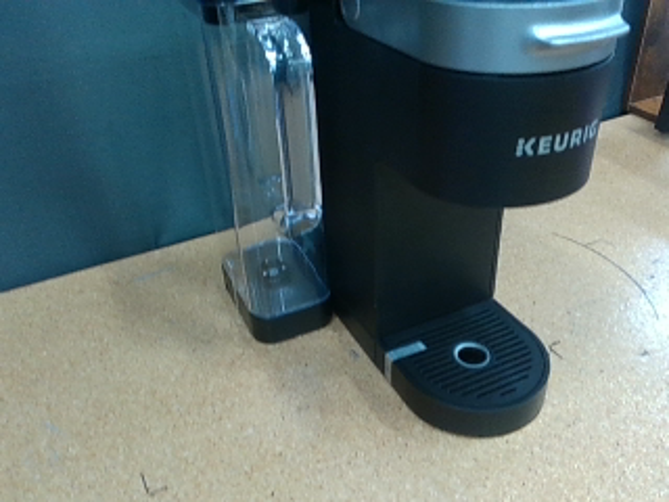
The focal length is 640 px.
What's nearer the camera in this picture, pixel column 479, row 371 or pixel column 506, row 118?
Pixel column 506, row 118
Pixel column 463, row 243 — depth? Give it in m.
0.506 meters
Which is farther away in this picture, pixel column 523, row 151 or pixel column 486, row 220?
Pixel column 486, row 220
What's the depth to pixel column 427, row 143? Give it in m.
0.367 meters
